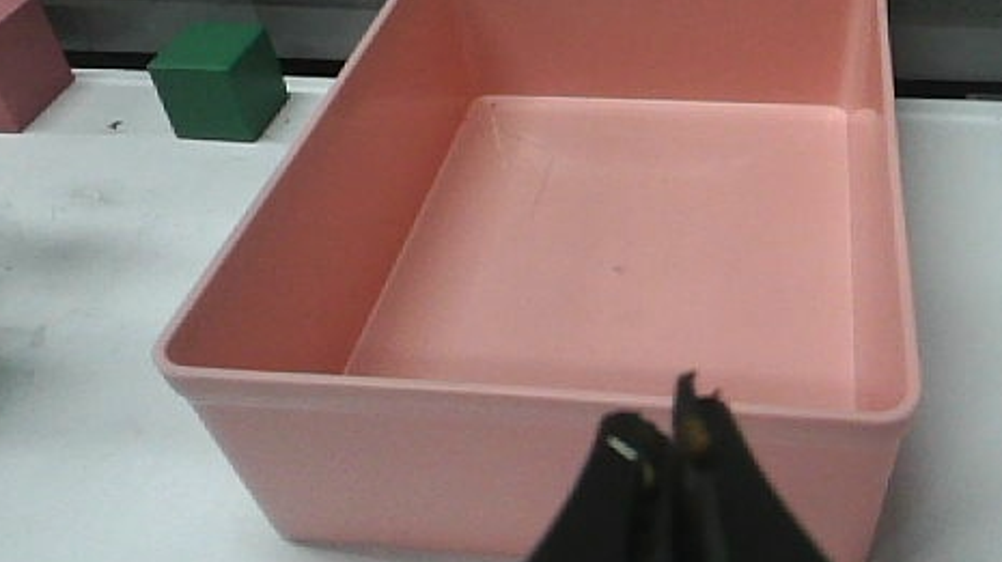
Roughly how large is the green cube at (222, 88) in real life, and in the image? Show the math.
Actual size: about 7.1 cm
Opposite edges: (197, 25), (244, 141)
Size in pixels = sqrt((244 - 197)^2 + (141 - 25)^2) = 125 px
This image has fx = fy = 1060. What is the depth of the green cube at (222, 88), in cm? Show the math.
Depth = focal length * actual size / size in pixels = 1060 * 7.1 / 125 = 60.2 cm
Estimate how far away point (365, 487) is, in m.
0.366
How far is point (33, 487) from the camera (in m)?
0.429
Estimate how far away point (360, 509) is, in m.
0.377
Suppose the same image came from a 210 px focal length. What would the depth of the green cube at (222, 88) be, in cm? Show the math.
Depth = focal length * actual size / size in pixels = 210 * 7.1 / 125 = 11.9 cm
